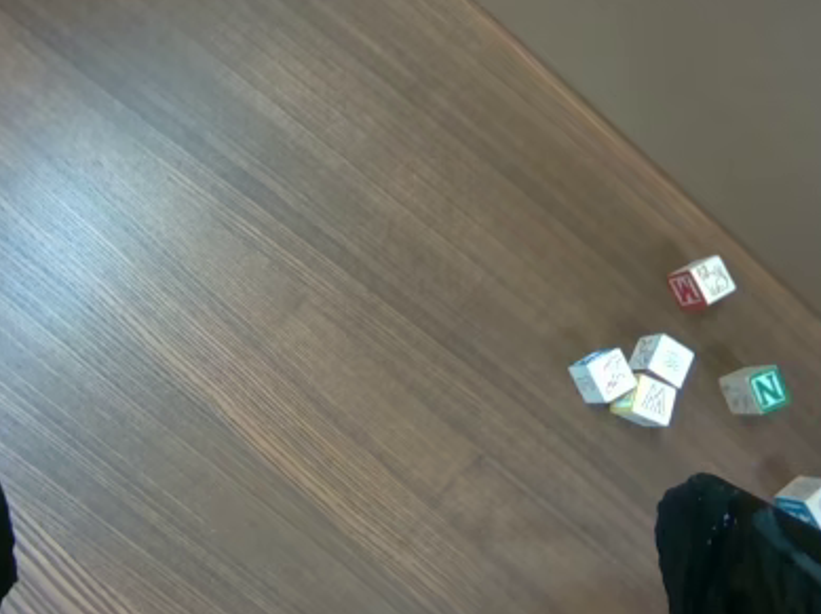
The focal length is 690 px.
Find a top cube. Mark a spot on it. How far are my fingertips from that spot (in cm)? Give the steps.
Where the fingertips would meet: at (342, 512), depth ≈ 9.5 cm
Top cube: at (699, 281), depth ≈ 52.6 cm
Ahead = object depth - fingertip depth = 52.6 - 9.5 = 43.1 cm
Right of the fingertips ≈ 27.1 cm
Down from the fingertips ≈ -2.5 cm
Straight-line distance = sqrt(ahead^2 + right^2 + down^2) = sqrt(43.1^2 + 27.1^2 + (-2.5)^2) = 51.0 cm
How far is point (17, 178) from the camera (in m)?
0.465
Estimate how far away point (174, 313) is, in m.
0.467
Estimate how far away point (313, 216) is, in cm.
50.3
